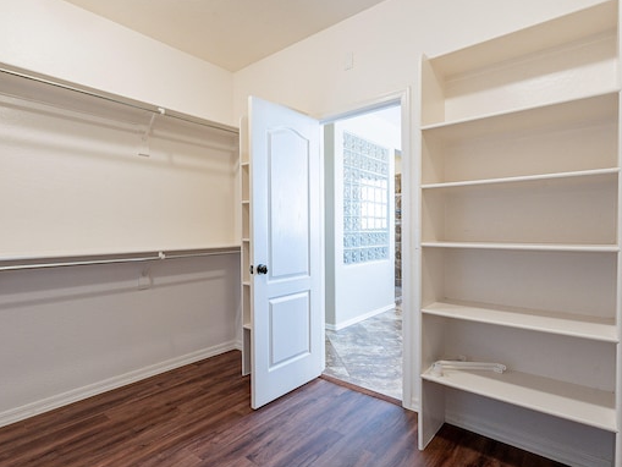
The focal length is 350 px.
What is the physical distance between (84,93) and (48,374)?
1.88 metres

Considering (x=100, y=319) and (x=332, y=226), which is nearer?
(x=100, y=319)

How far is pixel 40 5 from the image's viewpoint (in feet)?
7.15

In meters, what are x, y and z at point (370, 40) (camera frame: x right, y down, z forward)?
(0.42, -1.37, 2.52)

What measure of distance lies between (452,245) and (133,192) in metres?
2.30

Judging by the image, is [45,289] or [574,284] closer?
[574,284]

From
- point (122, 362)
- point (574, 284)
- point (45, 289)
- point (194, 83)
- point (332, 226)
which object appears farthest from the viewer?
point (332, 226)

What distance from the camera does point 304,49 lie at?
9.51ft

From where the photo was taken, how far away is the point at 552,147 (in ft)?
6.21

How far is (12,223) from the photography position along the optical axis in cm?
206

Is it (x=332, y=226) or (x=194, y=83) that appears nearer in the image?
(x=194, y=83)

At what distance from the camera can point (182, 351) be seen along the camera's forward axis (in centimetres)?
299

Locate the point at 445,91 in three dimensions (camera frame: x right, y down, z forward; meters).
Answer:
(0.81, -0.87, 2.21)

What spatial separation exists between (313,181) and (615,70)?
5.90ft

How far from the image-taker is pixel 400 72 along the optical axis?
2.39 meters

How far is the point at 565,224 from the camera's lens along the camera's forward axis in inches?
73.3

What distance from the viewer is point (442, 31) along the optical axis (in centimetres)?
223

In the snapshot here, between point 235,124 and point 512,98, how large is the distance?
2383 millimetres

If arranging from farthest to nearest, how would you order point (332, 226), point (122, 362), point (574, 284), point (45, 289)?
point (332, 226) > point (122, 362) > point (45, 289) > point (574, 284)

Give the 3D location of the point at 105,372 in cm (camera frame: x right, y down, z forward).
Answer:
(-153, 103, 250)

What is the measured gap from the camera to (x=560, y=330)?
158cm

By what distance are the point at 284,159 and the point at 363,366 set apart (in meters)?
1.91

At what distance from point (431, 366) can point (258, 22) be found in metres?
2.66
